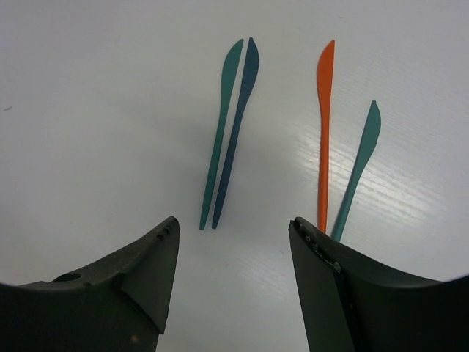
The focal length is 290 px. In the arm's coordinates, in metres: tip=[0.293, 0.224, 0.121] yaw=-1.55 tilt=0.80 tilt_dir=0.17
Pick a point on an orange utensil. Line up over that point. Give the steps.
Orange utensil: pixel (326, 60)
Going straight down, the gripper lands at: (255, 196)
Error right in the image ≈ 0.068 m
Error up in the image ≈ 0.127 m
Image right, in the arm's axes = (cos(yaw), sin(yaw)) = (cos(-1.55), sin(-1.55)) = (0.021, -1.000)
Image up, in the arm's axes = (-sin(yaw), cos(yaw)) = (1.000, 0.021)
Move = error right × image right + error up × image up = 0.068 × (0.021, -1.000) + 0.127 × (1.000, 0.021) = (0.128, -0.065) m
Target = tip + move = (0.293, 0.224) + (0.128, -0.065) = (0.421, 0.159) m
Distance to move = √(0.128² + (-0.065)²) = 0.144 m
Lined up before the move (within 0.02 m)? 0.144 ≥ 0.02, so no
